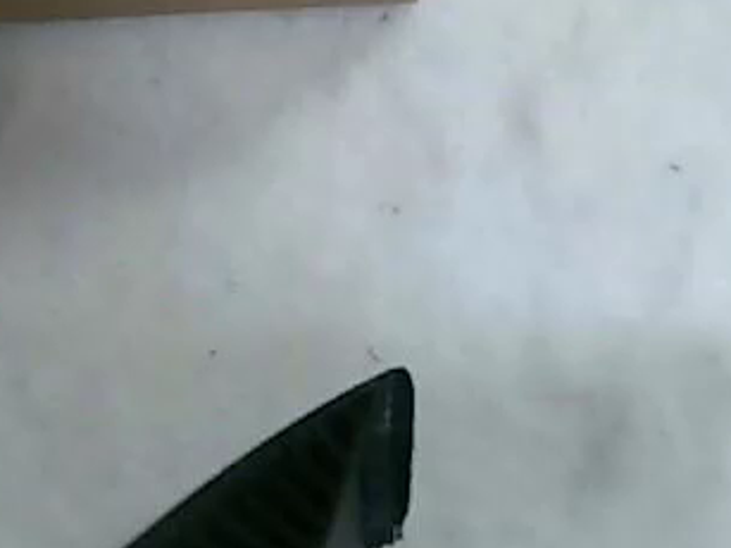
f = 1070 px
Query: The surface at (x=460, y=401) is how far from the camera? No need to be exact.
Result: about 0.16 m
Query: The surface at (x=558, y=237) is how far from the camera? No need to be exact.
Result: about 0.17 m
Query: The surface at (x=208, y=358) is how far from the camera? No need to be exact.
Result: about 0.17 m
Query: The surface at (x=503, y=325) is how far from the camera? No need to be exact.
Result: about 0.16 m
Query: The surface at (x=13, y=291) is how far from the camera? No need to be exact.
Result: about 0.17 m
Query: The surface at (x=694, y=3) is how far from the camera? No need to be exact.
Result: about 0.17 m
